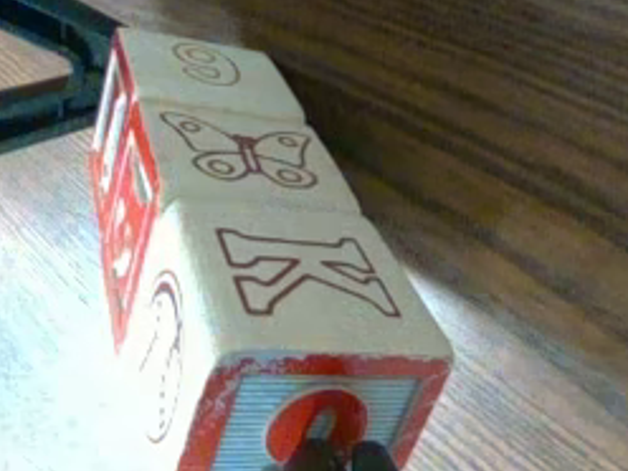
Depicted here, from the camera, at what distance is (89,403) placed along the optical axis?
9.63 inches

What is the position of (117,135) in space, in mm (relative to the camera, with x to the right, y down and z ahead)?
(-32, -16, 133)

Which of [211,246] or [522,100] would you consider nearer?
[211,246]

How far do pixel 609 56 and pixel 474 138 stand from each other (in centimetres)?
2.6

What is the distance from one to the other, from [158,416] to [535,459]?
6.1cm

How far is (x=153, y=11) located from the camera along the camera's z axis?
0.637 ft

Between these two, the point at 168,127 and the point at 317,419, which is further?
the point at 168,127

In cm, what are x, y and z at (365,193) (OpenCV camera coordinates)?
(0.9, -0.8, 14.8)

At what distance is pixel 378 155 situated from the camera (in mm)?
144

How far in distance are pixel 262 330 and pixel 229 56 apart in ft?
0.243

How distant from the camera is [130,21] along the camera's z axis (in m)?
0.203

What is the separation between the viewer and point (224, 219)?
0.344 feet

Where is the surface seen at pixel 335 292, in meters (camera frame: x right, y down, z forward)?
(0.003, 0.007, 0.098)

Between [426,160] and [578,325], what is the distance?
0.119 feet

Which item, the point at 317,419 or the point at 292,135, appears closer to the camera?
the point at 317,419

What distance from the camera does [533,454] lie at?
0.418ft

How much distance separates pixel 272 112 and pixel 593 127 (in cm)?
5.1

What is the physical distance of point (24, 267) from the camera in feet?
0.886

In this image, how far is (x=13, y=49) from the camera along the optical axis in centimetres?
25.9

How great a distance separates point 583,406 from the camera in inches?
4.71

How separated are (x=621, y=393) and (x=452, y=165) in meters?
0.043
